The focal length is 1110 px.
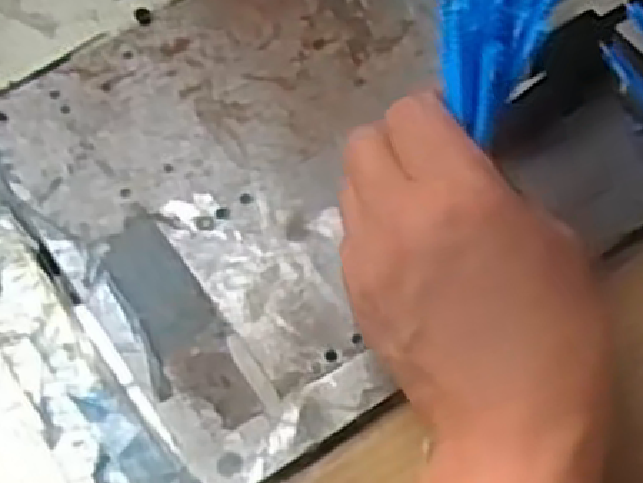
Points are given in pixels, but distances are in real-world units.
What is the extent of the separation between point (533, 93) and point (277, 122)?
0.367 ft

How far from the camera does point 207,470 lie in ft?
1.31

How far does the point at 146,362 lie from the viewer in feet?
1.41

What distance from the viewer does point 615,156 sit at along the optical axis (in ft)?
1.50

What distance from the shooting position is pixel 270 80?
1.648 ft

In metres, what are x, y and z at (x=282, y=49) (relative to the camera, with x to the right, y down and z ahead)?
(-0.018, -0.088, 0.512)

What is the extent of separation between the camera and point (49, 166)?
0.49 metres

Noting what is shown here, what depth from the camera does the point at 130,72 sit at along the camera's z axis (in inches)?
20.28

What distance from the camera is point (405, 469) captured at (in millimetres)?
400

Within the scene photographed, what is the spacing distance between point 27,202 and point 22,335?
0.191ft

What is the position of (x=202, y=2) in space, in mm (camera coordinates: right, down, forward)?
(-56, -114, 538)

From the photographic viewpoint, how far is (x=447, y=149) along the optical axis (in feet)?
1.22

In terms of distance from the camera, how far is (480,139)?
0.38 m

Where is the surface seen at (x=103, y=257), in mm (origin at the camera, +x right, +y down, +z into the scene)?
(-88, 7, 458)

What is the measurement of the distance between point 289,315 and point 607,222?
5.25 inches

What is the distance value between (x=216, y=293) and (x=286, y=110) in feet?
0.32
